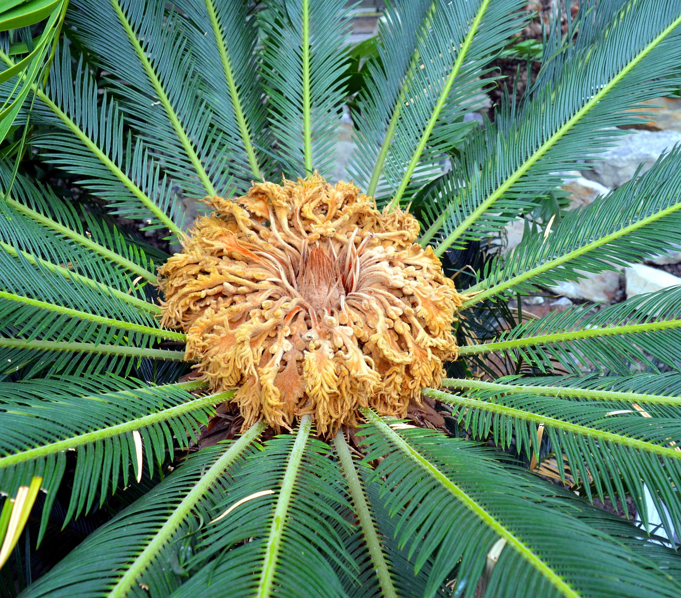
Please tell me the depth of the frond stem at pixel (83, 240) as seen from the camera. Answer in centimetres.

105.2 centimetres.

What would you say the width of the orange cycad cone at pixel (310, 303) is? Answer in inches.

14.1 inches.

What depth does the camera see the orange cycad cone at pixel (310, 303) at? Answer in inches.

38.7 inches.

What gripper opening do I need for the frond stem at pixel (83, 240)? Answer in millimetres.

12 millimetres.

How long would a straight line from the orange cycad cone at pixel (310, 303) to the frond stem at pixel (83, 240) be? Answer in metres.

0.310 metres.

